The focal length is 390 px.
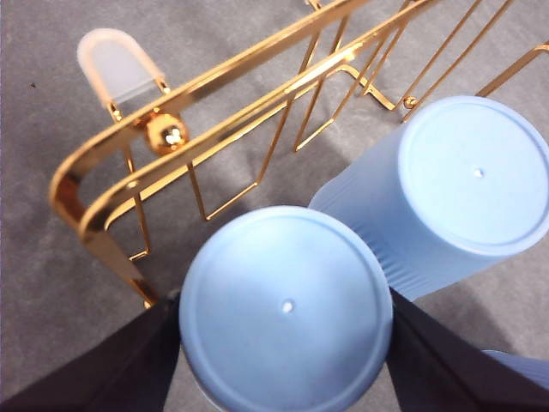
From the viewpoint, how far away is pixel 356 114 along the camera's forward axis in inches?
12.34

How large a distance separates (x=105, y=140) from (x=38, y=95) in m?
0.238

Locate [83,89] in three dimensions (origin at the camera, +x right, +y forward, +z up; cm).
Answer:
(-13.9, 27.6, 8.2)

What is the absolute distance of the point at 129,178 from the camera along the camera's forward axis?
0.081 m

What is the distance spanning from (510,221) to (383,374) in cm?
16.0

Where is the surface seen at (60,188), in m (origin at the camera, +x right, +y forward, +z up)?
(-0.047, 0.084, 0.004)

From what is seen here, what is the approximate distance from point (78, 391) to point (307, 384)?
0.051 m

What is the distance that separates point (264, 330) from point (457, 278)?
0.269 feet

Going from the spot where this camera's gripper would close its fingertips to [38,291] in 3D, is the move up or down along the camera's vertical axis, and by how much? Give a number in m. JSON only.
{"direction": "down", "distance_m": 0.020}

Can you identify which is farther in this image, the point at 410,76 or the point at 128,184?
the point at 410,76

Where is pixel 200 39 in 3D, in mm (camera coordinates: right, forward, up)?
(-64, 310, 133)

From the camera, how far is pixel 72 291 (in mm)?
231

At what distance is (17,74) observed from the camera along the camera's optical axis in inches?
10.66

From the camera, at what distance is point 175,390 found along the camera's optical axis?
224 millimetres

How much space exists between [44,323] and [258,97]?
20.8 cm

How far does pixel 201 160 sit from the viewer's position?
274 mm

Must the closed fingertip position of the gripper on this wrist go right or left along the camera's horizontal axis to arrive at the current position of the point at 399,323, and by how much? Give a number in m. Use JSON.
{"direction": "right", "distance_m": 0.029}

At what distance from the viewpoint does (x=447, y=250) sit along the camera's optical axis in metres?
0.125

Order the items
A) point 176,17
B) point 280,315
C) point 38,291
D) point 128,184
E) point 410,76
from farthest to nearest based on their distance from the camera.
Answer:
point 410,76 > point 176,17 > point 38,291 > point 280,315 > point 128,184

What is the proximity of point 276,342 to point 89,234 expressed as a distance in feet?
0.170

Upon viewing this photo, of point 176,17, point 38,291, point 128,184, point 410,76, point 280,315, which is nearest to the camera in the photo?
point 128,184

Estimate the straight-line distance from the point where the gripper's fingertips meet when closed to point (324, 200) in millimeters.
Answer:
80

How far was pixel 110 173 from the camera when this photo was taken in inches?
10.22

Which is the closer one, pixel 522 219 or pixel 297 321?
pixel 297 321

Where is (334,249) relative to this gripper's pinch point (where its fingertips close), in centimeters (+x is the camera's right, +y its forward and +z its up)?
(1.4, -1.3, 1.7)

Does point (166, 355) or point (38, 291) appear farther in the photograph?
point (38, 291)

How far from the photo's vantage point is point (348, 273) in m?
0.108
